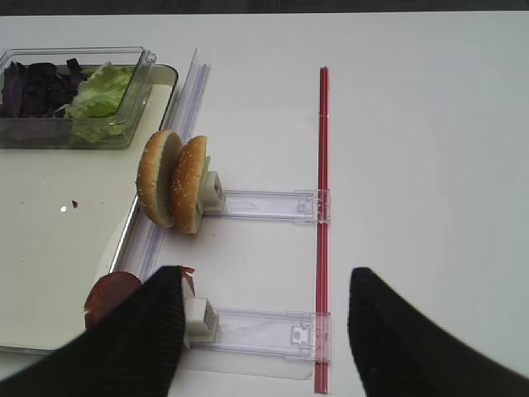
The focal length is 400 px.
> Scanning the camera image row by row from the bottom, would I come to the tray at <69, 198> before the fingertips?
no
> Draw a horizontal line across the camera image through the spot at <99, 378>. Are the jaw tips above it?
yes
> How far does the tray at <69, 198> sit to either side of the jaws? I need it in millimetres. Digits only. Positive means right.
-210
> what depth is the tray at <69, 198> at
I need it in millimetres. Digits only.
436
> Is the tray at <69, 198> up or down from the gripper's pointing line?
down
